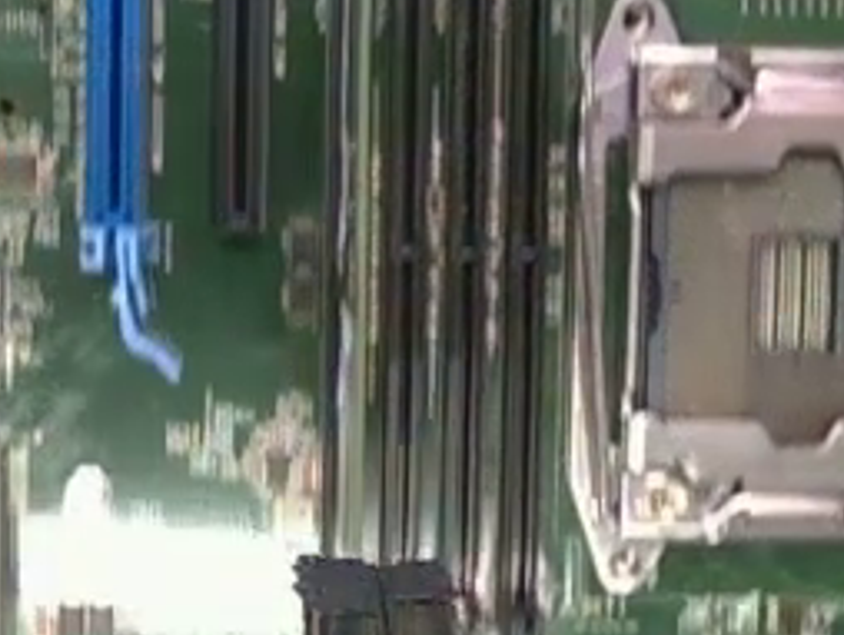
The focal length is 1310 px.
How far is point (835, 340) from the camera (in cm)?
22.6
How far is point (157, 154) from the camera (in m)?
0.224
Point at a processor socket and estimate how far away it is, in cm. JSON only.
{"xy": [802, 364], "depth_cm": 22.6}
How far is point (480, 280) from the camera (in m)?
0.225
